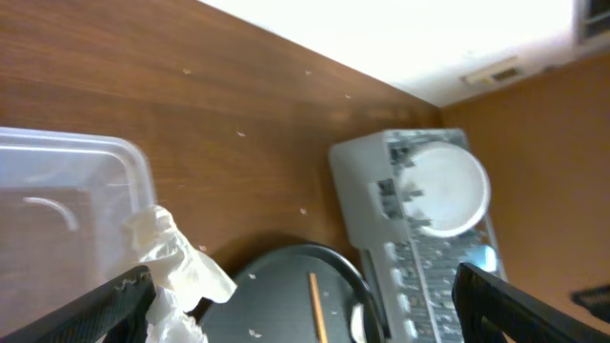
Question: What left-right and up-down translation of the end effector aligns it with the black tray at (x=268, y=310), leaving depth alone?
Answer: Left by 1.7 in; down by 9.0 in.

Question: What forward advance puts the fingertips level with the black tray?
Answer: About 7.1 in.

